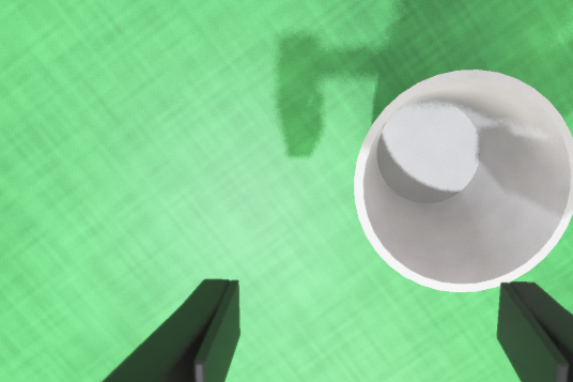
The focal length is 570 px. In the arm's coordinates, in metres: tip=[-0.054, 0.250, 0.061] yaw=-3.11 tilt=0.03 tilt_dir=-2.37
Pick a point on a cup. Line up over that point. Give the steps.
Cup: pixel (466, 181)
Spot straight below the gripper: (348, 203)
Error right in the image ≈ 0.055 m
Error up in the image ≈ 0.012 m
Image right, in the arm's axes = (cos(yaw), sin(yaw)) = (cos(-3.11), sin(-3.11)) = (-1.000, -0.032)
Image up, in the arm's axes = (-sin(yaw), cos(yaw)) = (0.032, -1.000)
Move = error right × image right + error up × image up = 0.055 × (-1.000, -0.032) + 0.012 × (0.032, -1.000) = (-0.055, -0.014) m
Target = tip + move = (-0.054, 0.250) + (-0.055, -0.014) = (-0.109, 0.236) m
Distance to move = √((-0.055)² + (-0.014)²) = 0.057 m
Lined up before moving (within 0.02 m)? 0.057 ≥ 0.02, so no
